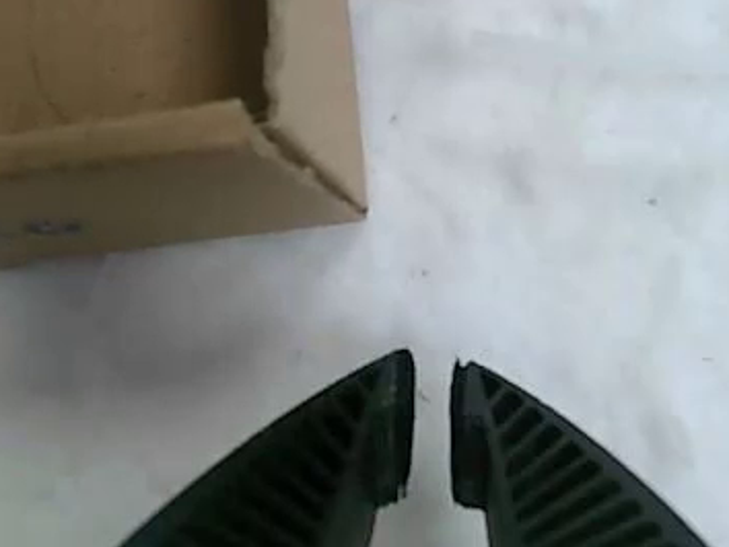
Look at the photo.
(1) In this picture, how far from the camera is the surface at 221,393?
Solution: around 176 mm
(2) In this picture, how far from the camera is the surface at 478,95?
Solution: around 169 mm
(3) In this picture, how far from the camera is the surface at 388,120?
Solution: around 170 mm
